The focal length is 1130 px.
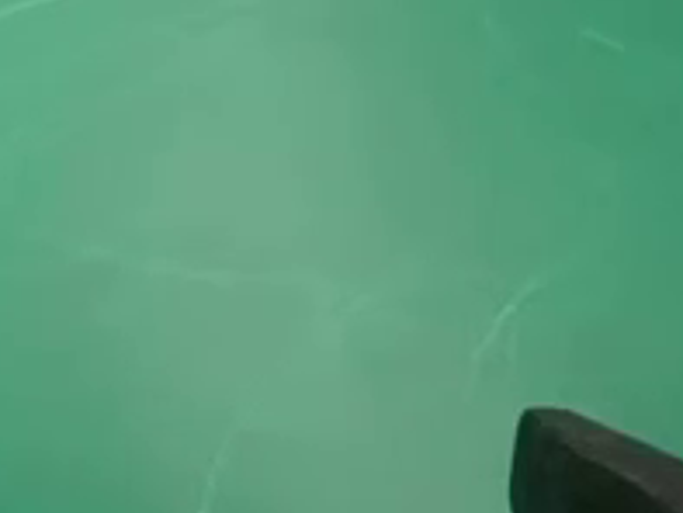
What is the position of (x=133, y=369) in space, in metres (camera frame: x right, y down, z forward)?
(-0.034, 0.019, 0.183)

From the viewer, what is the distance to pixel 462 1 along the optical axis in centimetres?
21.7

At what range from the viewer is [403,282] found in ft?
0.652

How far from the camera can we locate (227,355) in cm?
18.7

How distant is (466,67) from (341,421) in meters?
0.070

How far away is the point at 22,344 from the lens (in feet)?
0.588

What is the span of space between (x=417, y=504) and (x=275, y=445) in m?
0.025

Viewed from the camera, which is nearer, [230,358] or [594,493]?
[594,493]

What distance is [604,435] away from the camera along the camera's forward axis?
10.8 cm

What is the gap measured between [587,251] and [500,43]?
41mm

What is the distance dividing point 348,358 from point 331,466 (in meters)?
0.018

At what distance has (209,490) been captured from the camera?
0.592ft

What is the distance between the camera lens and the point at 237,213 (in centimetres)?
19.5

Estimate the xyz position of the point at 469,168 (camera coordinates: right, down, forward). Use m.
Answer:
(0.021, -0.016, 0.208)

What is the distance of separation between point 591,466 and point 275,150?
112mm

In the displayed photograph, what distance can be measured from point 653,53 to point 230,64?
79mm

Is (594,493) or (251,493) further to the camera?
(251,493)

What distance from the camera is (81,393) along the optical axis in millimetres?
179

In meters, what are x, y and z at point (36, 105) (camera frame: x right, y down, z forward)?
(-0.053, -0.026, 0.191)

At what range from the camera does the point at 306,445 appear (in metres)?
0.186
